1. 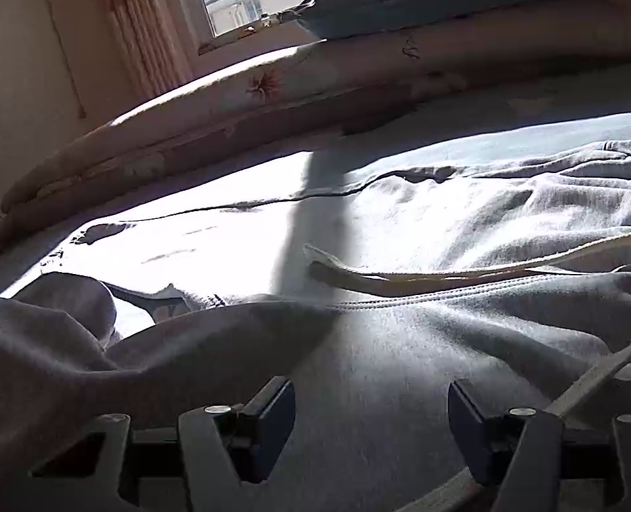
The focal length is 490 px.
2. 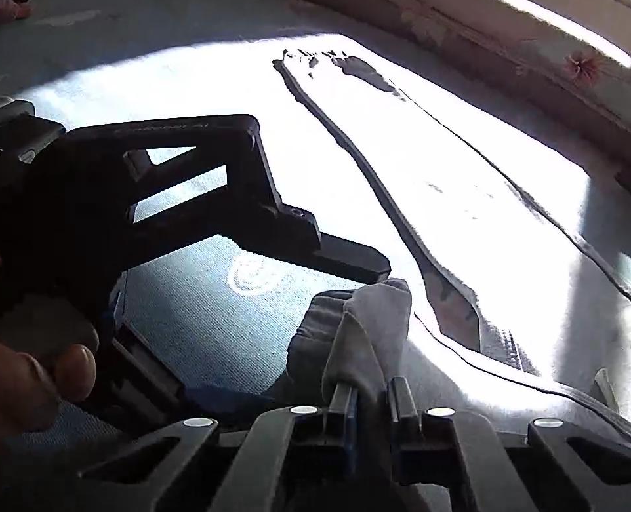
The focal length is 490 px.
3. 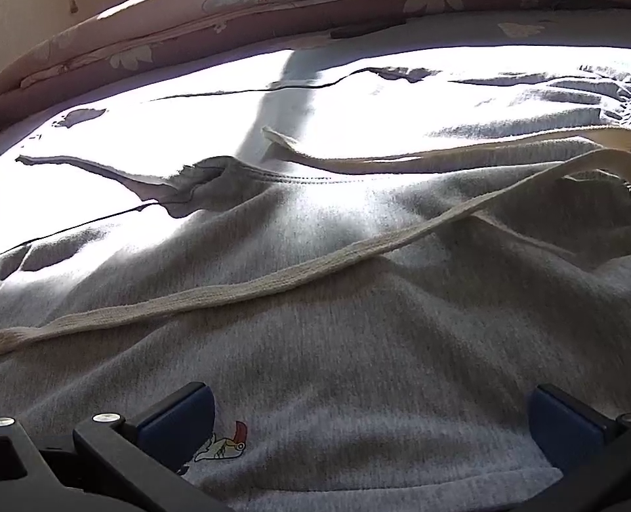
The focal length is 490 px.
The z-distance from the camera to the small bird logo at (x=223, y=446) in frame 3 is 15 cm.
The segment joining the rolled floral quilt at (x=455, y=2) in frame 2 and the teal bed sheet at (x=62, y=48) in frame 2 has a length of 82 cm.
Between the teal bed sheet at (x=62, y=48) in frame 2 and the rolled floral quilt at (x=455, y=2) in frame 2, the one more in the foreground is the teal bed sheet.
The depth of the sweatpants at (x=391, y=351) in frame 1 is 23 cm.
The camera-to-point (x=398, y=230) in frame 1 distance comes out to 37 cm.
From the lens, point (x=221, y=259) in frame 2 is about 33 cm away.
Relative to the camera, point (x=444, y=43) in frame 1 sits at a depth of 87 cm.
